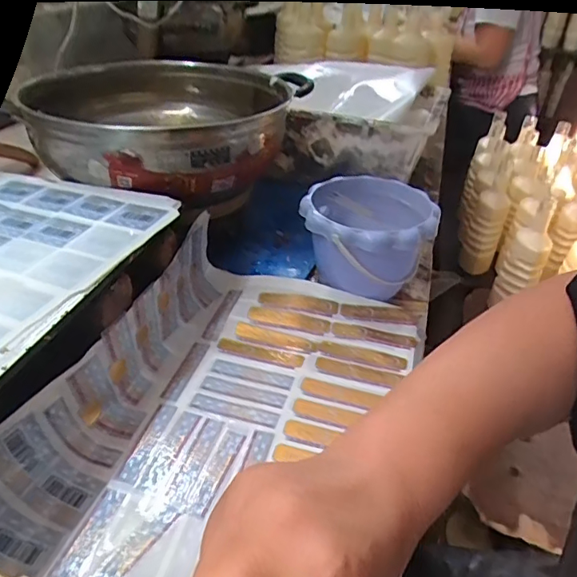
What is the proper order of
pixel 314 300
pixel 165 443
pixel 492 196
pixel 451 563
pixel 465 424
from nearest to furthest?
pixel 465 424 < pixel 451 563 < pixel 165 443 < pixel 314 300 < pixel 492 196

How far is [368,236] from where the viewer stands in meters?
0.527

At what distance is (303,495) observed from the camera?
0.206 meters

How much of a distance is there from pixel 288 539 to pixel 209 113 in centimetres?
68.0

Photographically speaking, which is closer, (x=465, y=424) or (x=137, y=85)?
(x=465, y=424)

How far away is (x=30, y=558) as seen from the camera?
14.00 inches

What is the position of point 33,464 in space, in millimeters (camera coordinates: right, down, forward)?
(-198, 137, 396)

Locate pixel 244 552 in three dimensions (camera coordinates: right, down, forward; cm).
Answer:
(-1.6, 9.8, 19.0)

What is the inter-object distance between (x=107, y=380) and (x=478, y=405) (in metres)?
0.309

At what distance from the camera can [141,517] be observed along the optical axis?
384mm

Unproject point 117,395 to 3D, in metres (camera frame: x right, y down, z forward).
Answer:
(-0.156, 0.098, 0.466)

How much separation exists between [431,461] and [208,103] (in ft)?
2.115

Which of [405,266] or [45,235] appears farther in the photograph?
[405,266]

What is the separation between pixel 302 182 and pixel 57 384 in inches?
21.97

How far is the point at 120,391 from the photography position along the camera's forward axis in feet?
1.540

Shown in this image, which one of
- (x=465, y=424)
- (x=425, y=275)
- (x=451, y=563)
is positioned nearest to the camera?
(x=465, y=424)

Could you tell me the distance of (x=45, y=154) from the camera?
22.02 inches

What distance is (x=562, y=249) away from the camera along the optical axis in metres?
1.120

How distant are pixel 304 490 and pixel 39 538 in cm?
26.1

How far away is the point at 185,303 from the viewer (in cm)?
56.8

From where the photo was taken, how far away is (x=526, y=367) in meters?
0.308

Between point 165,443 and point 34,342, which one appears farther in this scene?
point 165,443

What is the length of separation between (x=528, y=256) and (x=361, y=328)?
1.859 ft
